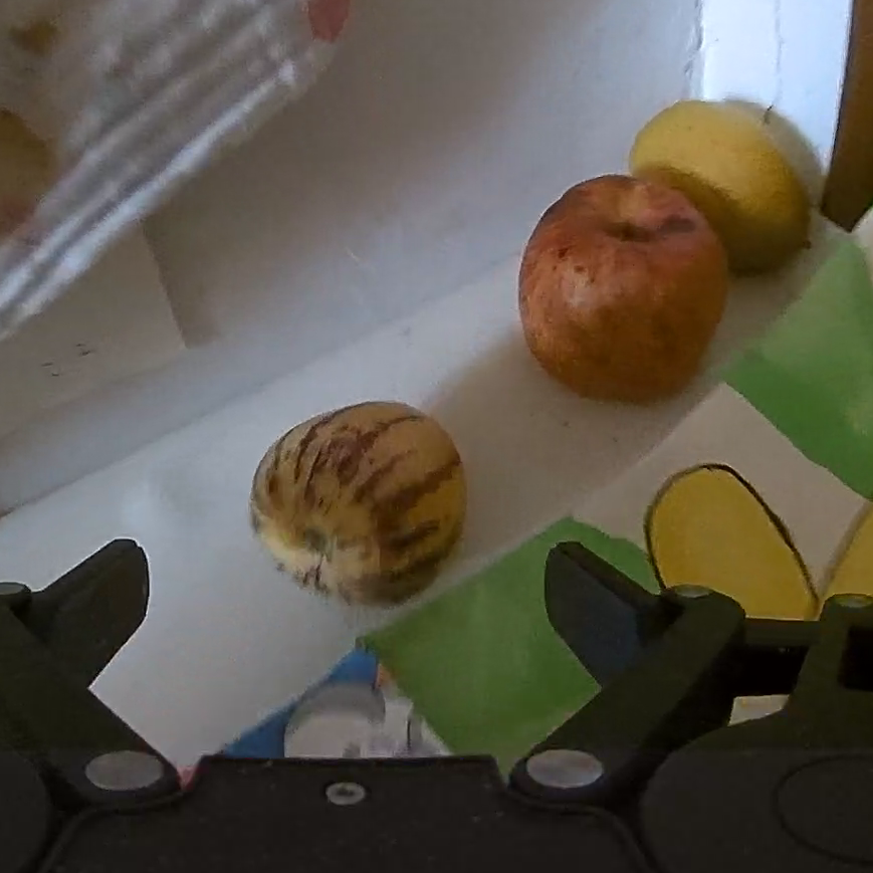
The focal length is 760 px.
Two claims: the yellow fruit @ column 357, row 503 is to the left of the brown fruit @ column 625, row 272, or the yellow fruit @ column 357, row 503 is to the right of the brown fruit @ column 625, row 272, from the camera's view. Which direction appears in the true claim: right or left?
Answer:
Left
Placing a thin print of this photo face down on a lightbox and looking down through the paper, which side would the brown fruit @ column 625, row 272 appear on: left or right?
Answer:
Left
